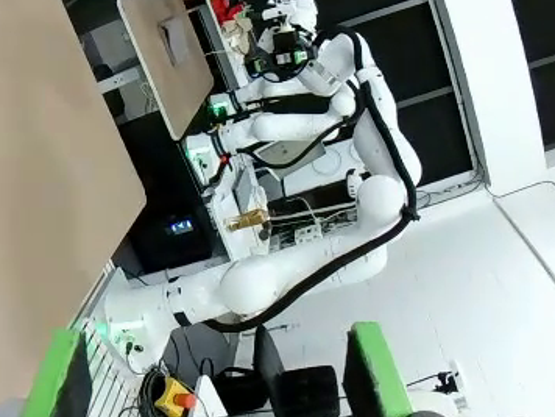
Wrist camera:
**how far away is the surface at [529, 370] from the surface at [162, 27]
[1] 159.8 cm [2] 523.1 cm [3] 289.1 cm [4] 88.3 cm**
3

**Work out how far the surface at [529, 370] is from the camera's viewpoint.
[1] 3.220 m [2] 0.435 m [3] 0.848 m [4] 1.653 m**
1

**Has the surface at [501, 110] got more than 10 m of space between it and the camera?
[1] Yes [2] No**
2

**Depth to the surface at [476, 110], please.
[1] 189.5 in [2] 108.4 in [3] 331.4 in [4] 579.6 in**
1

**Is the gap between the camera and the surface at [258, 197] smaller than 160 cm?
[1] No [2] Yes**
1

